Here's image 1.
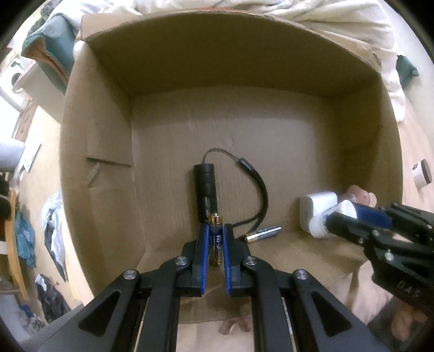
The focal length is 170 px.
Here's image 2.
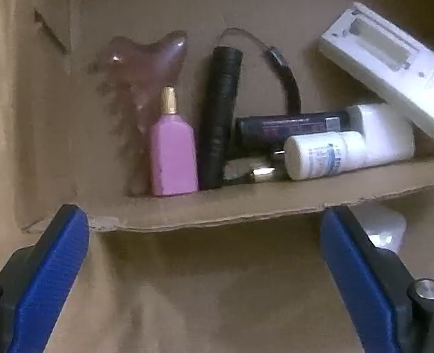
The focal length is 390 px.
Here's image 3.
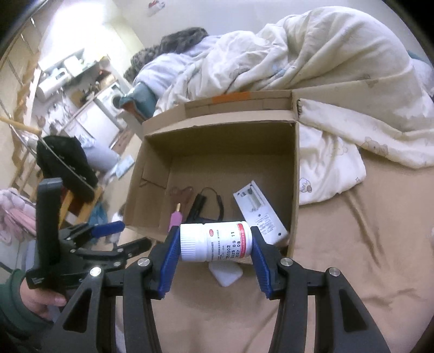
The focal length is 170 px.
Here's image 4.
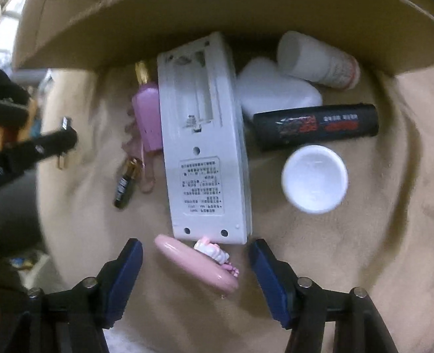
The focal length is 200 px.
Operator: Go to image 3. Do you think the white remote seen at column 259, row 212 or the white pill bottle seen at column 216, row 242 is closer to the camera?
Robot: The white pill bottle sits closer.
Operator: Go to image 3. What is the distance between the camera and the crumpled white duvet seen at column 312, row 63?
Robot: About 25.0 centimeters from the camera.
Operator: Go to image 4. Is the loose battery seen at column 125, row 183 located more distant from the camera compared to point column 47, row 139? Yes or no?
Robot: yes
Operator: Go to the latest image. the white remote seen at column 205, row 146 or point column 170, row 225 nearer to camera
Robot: Should be the white remote seen at column 205, row 146.
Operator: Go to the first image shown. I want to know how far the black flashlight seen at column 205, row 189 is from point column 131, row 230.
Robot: 8.0 centimeters or so.
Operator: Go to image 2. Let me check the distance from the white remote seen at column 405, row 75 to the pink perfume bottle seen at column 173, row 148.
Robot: About 15.5 centimeters apart.
